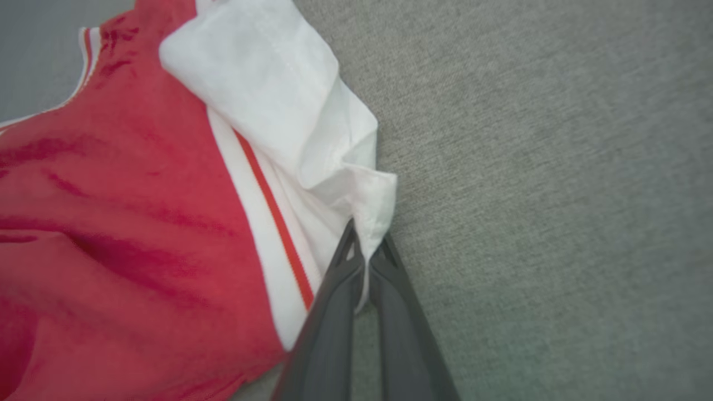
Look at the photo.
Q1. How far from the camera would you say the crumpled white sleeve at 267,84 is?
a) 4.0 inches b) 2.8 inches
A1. a)

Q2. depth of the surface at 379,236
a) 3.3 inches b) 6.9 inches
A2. a)

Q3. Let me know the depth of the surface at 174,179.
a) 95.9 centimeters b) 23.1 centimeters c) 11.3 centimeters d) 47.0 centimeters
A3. c)

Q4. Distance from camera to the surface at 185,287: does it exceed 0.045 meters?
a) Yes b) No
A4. a)

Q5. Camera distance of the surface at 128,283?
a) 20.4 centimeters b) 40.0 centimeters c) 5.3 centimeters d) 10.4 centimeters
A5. d)

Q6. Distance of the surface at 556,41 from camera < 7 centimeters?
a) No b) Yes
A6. a)

